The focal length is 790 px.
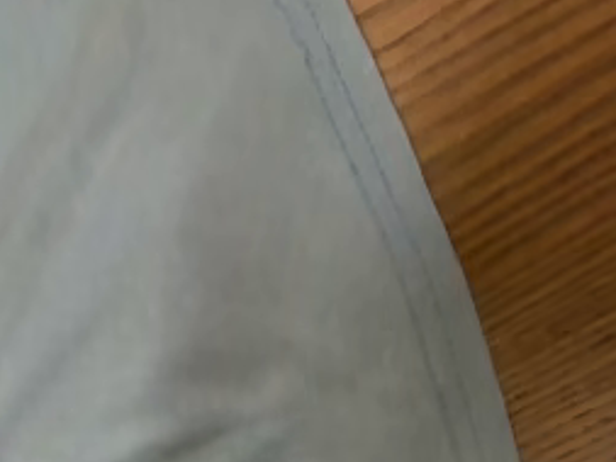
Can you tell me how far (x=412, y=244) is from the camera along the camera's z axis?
0.704 feet

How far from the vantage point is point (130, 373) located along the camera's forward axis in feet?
0.74

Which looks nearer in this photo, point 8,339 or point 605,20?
point 605,20

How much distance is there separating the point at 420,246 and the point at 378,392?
0.04 m

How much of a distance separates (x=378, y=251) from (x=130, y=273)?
0.225 ft

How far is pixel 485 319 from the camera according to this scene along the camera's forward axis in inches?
8.50

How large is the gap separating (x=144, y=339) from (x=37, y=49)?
0.291 feet

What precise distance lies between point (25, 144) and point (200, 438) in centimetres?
9.9

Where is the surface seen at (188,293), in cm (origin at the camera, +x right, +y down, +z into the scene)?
(-3.4, 1.8, 22.1)

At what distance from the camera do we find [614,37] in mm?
204

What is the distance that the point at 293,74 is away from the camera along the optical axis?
0.691 ft

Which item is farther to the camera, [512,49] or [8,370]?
[8,370]

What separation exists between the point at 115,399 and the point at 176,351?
25 mm

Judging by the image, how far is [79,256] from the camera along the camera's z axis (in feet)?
0.73

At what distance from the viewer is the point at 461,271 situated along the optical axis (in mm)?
215

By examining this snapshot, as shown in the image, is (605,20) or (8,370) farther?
(8,370)

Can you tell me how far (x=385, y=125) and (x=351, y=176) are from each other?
1.6 centimetres

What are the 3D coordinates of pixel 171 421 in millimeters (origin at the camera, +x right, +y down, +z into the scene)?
(-40, 55, 227)

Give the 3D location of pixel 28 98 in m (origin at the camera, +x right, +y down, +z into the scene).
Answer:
(-0.080, -0.038, 0.216)

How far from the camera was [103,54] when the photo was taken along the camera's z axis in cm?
21.3

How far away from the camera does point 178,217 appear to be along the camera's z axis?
0.22 meters
